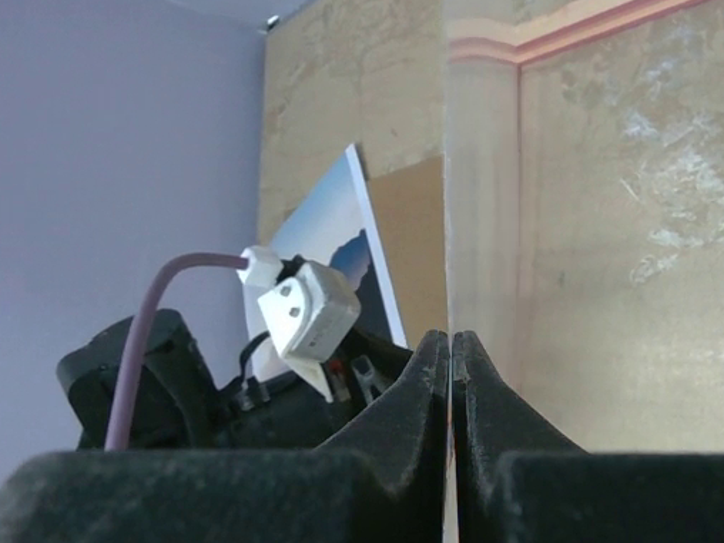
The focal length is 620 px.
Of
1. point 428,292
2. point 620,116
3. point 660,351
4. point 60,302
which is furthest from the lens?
point 60,302

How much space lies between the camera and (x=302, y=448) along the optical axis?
377 mm

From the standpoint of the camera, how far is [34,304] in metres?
0.715

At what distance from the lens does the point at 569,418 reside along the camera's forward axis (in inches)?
15.11

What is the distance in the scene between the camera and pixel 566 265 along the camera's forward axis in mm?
396

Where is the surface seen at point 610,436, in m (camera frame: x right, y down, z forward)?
(0.151, 0.101, 0.358)

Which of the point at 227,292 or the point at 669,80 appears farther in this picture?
the point at 227,292

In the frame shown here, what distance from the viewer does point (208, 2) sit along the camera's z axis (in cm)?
80.9

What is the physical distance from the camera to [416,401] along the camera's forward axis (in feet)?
0.319

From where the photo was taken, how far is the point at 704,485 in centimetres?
3.1

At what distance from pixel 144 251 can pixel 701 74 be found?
641 millimetres

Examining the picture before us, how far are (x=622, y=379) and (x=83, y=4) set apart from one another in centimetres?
72.1

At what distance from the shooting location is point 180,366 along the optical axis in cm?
35.5

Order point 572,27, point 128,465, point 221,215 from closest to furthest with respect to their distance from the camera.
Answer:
point 128,465
point 572,27
point 221,215

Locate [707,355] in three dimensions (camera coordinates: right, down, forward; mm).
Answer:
(187, 46, 311)

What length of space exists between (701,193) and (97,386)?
33.9 centimetres

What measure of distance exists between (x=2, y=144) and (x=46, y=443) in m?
0.319

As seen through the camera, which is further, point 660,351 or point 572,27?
point 572,27

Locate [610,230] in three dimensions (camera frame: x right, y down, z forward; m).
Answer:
(0.155, -0.026, 0.369)

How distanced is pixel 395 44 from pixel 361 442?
550mm

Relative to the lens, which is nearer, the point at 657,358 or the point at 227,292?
the point at 657,358

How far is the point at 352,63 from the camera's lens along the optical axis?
0.639m

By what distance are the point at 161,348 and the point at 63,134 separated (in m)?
0.488
